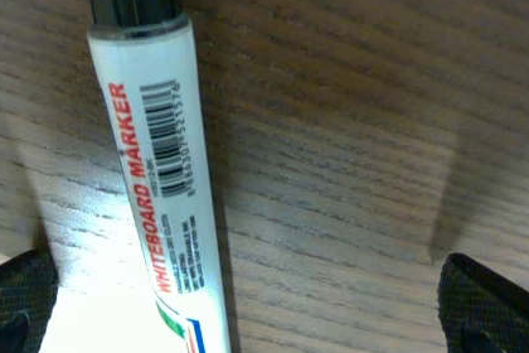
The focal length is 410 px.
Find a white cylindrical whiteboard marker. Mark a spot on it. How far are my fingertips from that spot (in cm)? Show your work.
Where the fingertips would meet: at (237, 275), depth ≈ 9.5 cm
White cylindrical whiteboard marker: at (141, 30), depth ≈ 5.9 cm
Forward = object depth − fingertip depth = 5.9 − 9.5 = -3.6 cm
Right of the fingertips ≈ -1.3 cm
Down from the fingertips ≈ -4.8 cm
Total distance = √(forward² + right² + down²) = √((-3.6)² + (-1.3)² + (-4.8)²) = 6.1 cm
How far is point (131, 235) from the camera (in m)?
0.093
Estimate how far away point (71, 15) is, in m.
0.071
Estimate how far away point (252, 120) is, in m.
0.082
